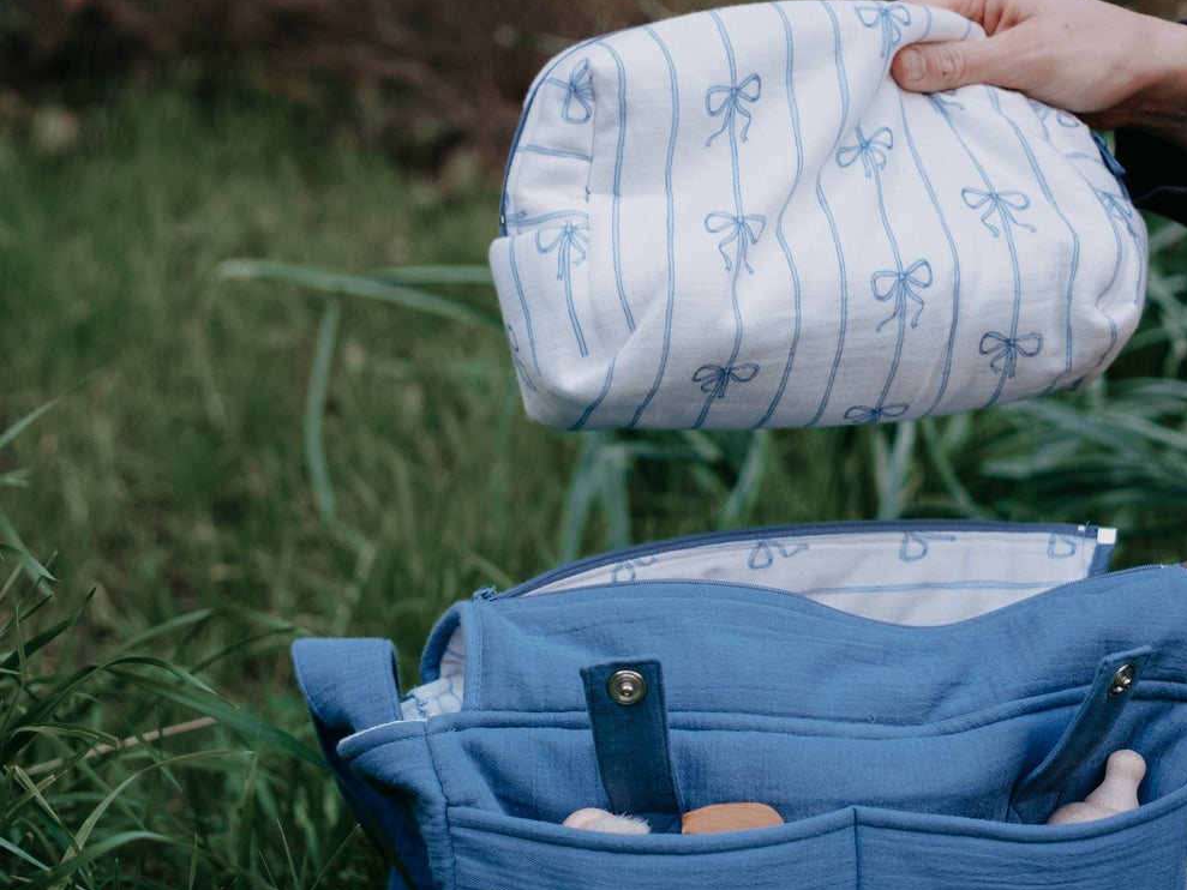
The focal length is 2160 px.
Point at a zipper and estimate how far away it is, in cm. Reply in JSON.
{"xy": [773, 531], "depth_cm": 91.4}
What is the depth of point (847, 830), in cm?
81.0
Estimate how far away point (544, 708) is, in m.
0.829
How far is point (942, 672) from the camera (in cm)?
85.3
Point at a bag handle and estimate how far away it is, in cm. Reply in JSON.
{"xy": [337, 715], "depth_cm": 82.6}
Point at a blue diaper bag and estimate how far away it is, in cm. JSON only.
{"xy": [853, 775], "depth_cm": 82.0}
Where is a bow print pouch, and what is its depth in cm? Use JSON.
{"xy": [802, 227], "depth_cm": 86.0}
